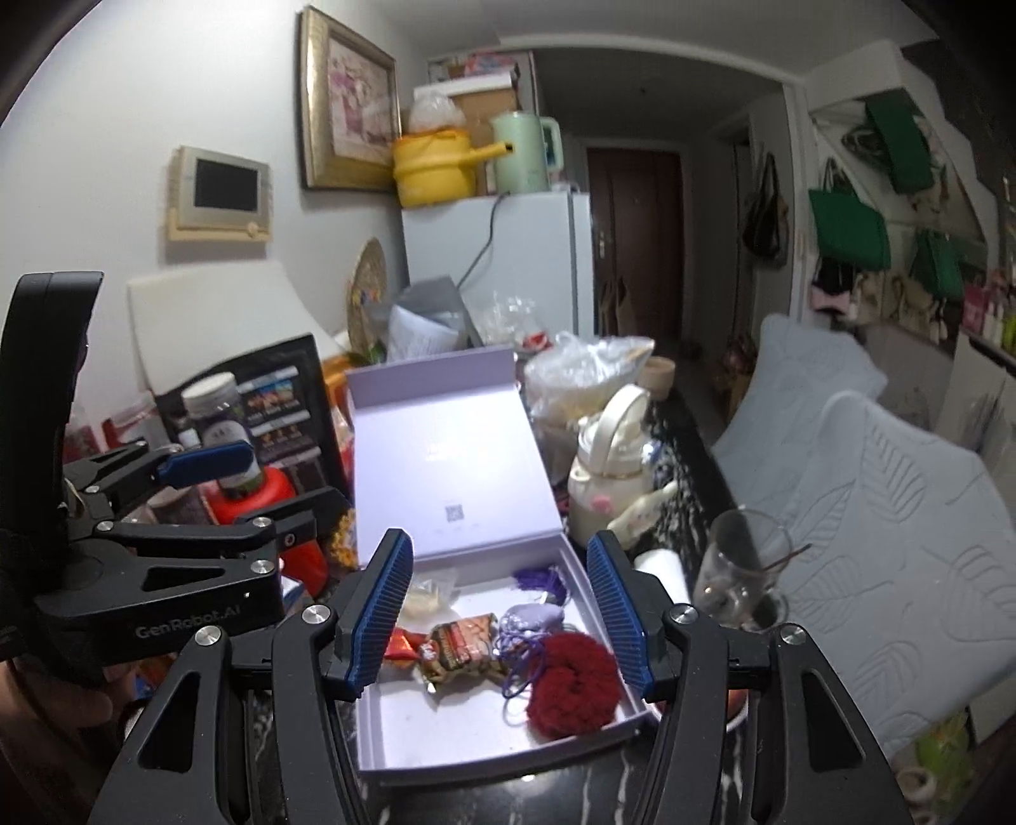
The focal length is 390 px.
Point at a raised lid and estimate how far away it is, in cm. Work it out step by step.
Position in the image: (444, 469)
Endpoints: (355, 472), (537, 446)
Span in pixels = sqrt((537 - 355)**2 + (472 - 446)**2) = 184 px
True span ~ 22.5 cm
Distance = focal length * true span / span in pixels = 390 * 22.5 / 184 = 47.7 cm
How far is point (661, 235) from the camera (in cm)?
323.1
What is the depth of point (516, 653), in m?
0.302
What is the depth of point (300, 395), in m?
0.427
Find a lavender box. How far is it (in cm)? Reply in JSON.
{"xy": [444, 743], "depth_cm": 25.7}
